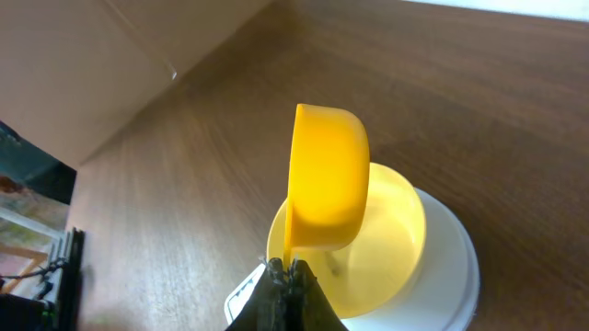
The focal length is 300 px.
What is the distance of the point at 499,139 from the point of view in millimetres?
284

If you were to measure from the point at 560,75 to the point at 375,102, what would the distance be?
187 millimetres

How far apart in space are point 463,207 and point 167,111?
0.70 m

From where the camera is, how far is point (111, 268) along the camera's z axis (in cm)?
47.2

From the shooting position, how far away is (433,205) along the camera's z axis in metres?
0.24

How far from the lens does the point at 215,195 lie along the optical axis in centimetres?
45.0

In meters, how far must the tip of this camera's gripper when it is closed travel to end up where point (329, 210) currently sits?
0.02

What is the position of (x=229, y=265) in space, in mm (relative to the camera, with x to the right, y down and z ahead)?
(-74, 119, 355)

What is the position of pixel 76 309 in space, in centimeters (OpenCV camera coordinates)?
(-33.1, 22.2, 45.5)

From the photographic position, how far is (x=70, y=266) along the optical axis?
1.684ft

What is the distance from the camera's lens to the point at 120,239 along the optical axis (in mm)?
510

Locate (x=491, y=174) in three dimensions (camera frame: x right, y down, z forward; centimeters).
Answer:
(18.1, 0.8, 26.8)

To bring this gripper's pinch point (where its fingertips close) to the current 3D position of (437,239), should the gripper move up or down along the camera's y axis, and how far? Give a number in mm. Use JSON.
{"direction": "down", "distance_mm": 19}

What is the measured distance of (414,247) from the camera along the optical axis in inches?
7.25

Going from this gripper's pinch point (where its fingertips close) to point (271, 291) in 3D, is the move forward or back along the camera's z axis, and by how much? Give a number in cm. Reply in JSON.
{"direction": "back", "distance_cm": 2.4}

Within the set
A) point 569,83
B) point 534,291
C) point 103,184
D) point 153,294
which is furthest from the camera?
point 103,184

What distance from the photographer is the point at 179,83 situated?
844 millimetres

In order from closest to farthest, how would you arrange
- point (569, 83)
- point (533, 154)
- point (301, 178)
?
point (301, 178) → point (533, 154) → point (569, 83)

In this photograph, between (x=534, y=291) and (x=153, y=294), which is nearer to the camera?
(x=534, y=291)

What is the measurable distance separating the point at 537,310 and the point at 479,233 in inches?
2.43

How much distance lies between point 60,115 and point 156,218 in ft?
1.76

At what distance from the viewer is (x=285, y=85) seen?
0.54 meters

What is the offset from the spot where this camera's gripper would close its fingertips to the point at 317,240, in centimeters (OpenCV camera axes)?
(0.9, -1.0, 0.5)

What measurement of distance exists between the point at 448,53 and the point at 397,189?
0.27 meters

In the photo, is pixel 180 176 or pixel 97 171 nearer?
pixel 180 176

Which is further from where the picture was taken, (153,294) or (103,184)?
(103,184)
